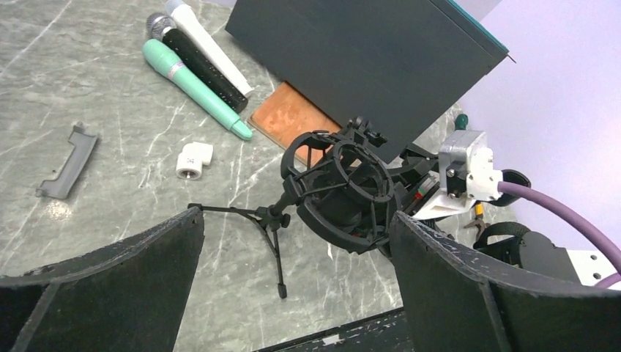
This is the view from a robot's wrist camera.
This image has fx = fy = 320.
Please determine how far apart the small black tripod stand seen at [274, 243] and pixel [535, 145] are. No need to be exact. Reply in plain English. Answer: Somewhere around 757mm.
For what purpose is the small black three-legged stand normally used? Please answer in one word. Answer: Support
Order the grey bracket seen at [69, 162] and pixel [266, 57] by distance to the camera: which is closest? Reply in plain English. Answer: The closer one is the grey bracket seen at [69, 162].
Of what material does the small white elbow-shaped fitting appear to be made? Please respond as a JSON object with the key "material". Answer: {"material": "plastic"}
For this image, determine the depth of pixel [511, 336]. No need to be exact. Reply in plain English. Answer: That's 61mm.
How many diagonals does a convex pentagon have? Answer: Five diagonals
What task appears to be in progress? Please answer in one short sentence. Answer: Robotic grippers appear to be handling a black microphone shock mount.
